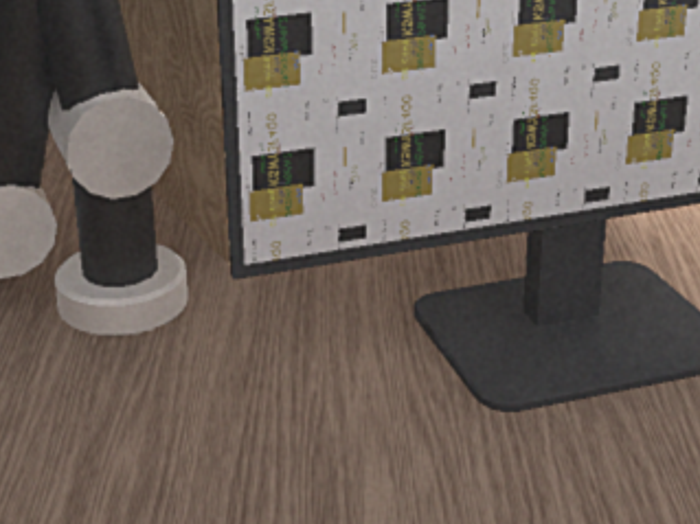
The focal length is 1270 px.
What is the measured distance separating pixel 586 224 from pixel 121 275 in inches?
14.75

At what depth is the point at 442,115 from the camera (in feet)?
2.966

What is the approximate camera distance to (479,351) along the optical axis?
1.000m

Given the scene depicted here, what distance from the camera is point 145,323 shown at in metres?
1.035

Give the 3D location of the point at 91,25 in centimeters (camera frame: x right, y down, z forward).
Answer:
(-19.4, -17.7, 92.8)

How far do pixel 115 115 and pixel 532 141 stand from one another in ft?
1.030

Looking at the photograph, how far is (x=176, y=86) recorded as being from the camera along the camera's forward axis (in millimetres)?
1153

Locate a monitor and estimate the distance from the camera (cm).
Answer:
(565, 23), 90.3 cm

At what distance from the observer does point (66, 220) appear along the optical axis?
4.020 ft

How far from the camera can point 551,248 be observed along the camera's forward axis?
1002 mm

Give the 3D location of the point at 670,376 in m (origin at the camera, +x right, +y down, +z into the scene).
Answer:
(0.239, 0.084, 0.977)

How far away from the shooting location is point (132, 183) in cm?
98.4

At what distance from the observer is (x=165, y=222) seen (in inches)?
48.04
